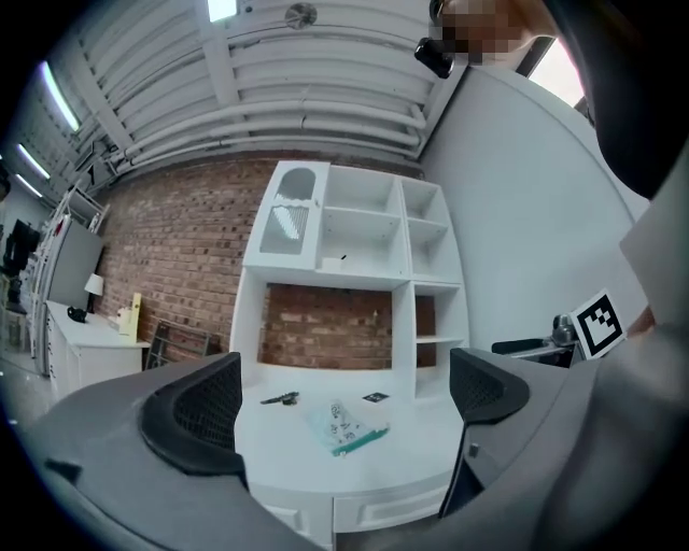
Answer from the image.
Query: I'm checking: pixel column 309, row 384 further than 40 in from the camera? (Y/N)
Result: N
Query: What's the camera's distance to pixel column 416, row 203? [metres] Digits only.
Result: 1.040
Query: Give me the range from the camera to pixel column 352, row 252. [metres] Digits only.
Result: 0.932
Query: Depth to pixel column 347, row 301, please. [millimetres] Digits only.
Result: 922
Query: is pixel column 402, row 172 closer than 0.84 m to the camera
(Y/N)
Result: N
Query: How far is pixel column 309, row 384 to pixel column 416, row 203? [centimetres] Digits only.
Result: 126.6
